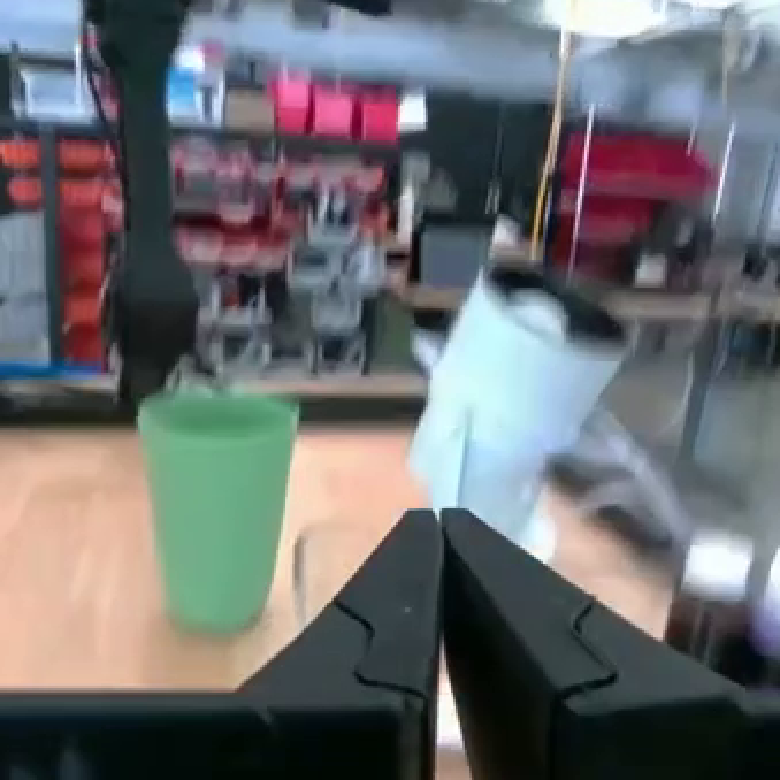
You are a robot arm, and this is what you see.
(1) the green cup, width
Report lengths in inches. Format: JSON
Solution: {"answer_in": 2.6}
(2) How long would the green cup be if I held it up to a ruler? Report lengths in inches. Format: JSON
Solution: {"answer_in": 5.3}
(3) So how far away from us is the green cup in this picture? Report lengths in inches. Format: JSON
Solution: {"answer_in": 15.2}
